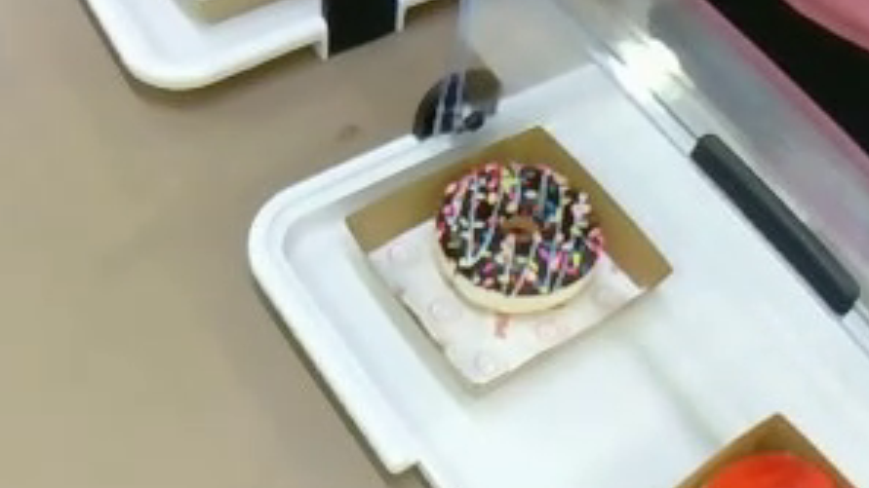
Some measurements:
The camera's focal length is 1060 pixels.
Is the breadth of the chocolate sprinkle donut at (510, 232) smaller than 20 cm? yes
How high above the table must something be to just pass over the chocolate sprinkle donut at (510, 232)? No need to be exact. Its top is 5 cm up.
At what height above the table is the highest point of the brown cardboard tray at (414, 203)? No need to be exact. It reaches 4 cm.
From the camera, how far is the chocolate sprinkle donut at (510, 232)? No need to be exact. I'd say 59 cm.
